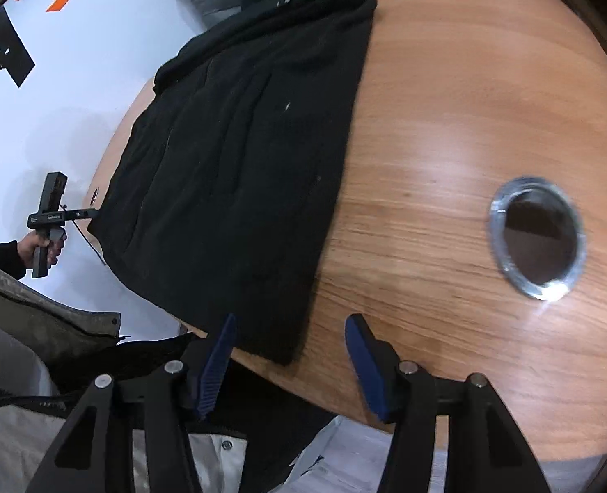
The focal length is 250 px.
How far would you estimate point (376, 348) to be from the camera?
3.40 inches

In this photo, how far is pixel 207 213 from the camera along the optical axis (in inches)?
8.49

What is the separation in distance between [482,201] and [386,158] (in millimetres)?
68

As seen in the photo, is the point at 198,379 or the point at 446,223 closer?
the point at 198,379

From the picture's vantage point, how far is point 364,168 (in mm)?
160

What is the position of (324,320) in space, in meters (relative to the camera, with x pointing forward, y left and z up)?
(0.146, -0.013, -0.044)

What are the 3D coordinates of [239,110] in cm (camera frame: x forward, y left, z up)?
(24.8, 7.0, 15.4)

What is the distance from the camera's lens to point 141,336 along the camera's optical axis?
3.006 feet

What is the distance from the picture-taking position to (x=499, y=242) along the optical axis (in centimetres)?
10.8

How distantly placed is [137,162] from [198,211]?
0.874 feet

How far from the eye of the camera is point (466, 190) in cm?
12.4

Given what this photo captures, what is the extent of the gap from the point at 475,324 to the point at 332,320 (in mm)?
83

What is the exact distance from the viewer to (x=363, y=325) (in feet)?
0.334

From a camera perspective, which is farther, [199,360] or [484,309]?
[484,309]

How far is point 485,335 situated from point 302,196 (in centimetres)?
14.4

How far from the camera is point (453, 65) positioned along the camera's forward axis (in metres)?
0.143

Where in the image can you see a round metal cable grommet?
(539, 236)

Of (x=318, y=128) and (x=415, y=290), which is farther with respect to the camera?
(x=318, y=128)
